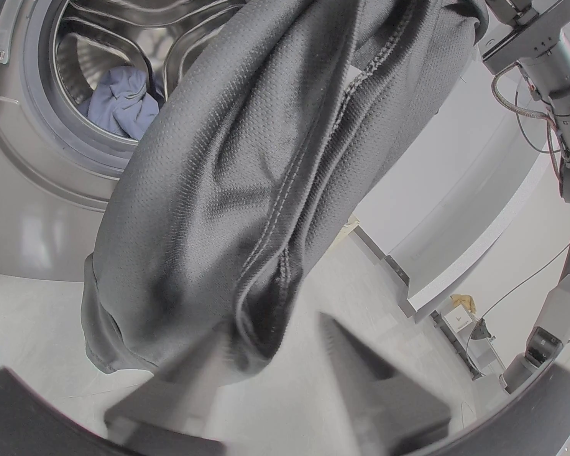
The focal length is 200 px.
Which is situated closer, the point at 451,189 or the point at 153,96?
the point at 153,96

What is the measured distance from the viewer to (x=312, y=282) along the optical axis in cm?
96.0

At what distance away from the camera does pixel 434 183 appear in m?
1.827

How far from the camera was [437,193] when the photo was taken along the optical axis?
1.821 metres

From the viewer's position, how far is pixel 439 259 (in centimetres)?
160.6

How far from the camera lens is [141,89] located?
263mm

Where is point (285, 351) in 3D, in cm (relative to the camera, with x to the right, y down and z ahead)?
(0.3, 37.5, 55.6)

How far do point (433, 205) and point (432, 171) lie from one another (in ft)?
1.203

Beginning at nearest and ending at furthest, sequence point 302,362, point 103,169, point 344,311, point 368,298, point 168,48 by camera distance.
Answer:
1. point 103,169
2. point 168,48
3. point 302,362
4. point 344,311
5. point 368,298

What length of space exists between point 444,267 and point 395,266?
0.900 meters

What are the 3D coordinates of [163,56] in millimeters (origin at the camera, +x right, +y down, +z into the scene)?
(-267, -377, 299)

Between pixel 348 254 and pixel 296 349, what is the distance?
1.144 metres

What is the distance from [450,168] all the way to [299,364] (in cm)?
231.7

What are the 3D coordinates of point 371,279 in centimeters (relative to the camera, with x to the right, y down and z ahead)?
(70.1, 42.5, 154.1)

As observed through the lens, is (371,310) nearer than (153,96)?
No

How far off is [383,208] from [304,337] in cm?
190.8

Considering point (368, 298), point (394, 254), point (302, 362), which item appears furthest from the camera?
point (394, 254)

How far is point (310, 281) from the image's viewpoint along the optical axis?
951 mm

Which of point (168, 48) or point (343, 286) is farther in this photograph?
point (343, 286)

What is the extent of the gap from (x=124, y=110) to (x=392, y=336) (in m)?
1.521

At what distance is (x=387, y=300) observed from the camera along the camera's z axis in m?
1.452

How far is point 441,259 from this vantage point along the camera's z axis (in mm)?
1534

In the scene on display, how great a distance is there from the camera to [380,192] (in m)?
2.135
